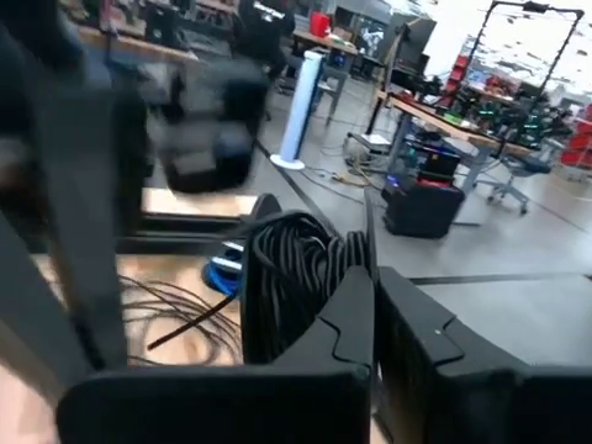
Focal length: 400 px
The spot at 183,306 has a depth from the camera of 0.4 m.
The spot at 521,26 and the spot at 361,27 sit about 2.0 m from each other.
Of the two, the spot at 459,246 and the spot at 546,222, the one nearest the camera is the spot at 459,246.
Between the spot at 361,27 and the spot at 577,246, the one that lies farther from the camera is the spot at 361,27.
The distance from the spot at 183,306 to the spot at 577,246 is 4.2 m.
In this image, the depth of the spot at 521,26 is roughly 3.2 m.
